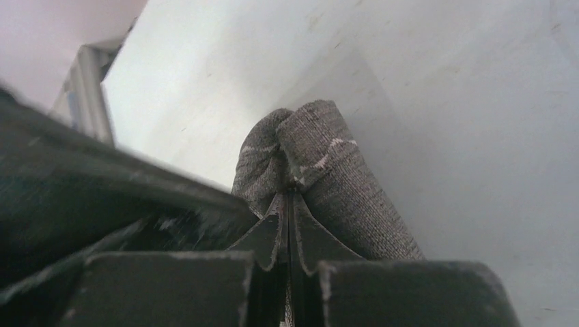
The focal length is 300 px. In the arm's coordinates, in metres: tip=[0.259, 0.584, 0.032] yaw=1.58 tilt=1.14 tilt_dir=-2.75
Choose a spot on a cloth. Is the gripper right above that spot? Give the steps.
Cloth: at (331, 159)
Going straight down, the gripper lands at: (288, 196)
Gap right in the image: about 0.036 m
Gap up in the image: about 0.015 m
Image right, in the arm's axes = (cos(yaw), sin(yaw)) = (cos(1.58), sin(1.58)) = (-0.009, 1.000)
Image up, in the arm's axes = (-sin(yaw), cos(yaw)) = (-1.000, -0.009)
Move = gap right * image right + gap up * image up = 0.036 * (-0.009, 1.000) + 0.015 * (-1.000, -0.009) = (-0.015, 0.036) m
New position = tip + move = (0.259, 0.584) + (-0.015, 0.036) = (0.244, 0.620) m
Length of the move = sqrt((-0.015)^2 + 0.036^2) = 0.039 m
Lined up (within 0.02 m)? 0.039 >= 0.02, so no
